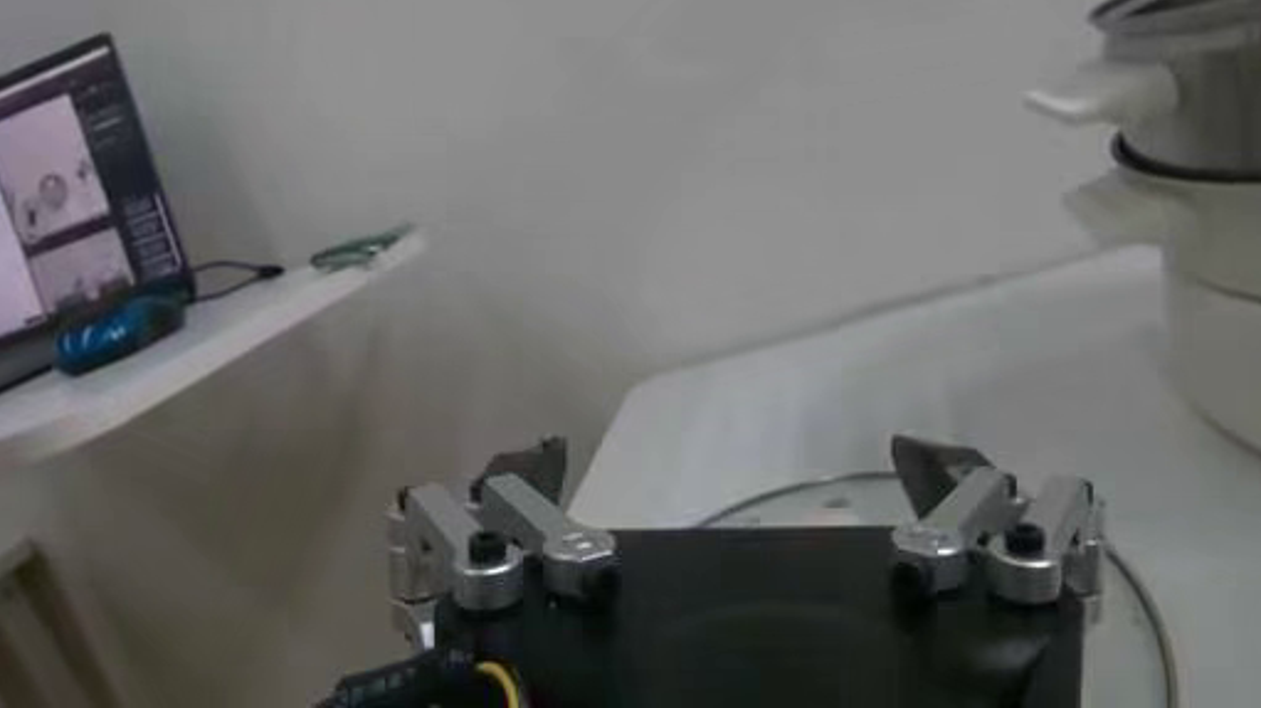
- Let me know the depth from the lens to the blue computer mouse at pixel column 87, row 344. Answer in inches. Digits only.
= 19.2
